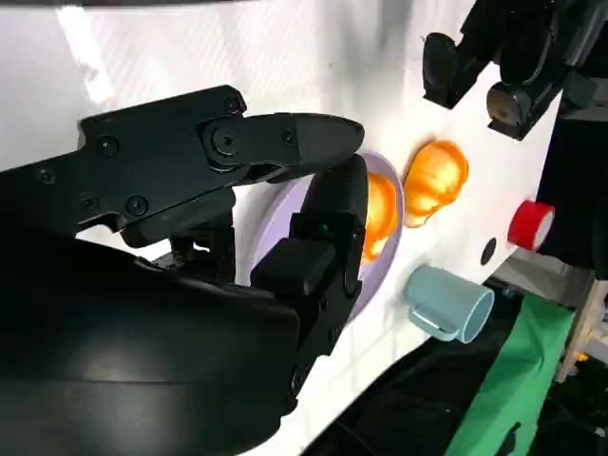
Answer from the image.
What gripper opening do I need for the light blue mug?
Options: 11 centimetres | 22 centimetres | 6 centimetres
11 centimetres
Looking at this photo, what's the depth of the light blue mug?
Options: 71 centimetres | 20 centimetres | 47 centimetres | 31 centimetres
47 centimetres
